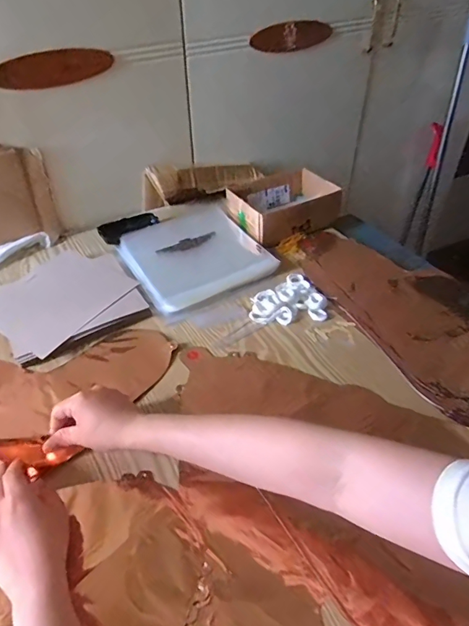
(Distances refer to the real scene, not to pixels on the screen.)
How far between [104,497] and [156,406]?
125 mm

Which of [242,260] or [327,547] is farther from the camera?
[242,260]

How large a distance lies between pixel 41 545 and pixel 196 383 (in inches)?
10.03

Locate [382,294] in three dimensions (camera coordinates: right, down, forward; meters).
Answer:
(0.265, -0.033, 0.777)

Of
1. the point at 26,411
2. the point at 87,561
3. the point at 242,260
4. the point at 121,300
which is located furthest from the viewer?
the point at 242,260

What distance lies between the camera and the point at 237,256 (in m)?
0.777

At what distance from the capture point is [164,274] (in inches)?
28.40

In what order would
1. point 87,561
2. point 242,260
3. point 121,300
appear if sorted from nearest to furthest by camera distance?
1. point 87,561
2. point 121,300
3. point 242,260

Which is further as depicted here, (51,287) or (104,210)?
(104,210)

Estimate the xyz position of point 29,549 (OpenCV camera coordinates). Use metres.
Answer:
(-0.177, 0.204, 0.374)

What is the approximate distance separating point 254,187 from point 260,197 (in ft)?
0.298

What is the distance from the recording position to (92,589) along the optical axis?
396mm

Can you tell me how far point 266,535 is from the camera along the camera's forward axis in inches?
17.20

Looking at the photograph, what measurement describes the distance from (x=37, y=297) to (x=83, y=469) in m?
0.311

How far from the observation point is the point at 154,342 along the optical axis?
626 mm

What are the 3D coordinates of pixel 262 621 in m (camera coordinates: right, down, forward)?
(0.025, 0.271, 0.381)

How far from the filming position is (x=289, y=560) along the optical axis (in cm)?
41.9

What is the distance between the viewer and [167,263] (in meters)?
0.744

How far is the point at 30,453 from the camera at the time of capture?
1.616ft

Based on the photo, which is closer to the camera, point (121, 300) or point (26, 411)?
point (26, 411)

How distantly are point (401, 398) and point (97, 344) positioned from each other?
423 millimetres

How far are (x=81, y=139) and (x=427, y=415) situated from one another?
2.369 ft

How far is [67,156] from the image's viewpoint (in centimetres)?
78.4
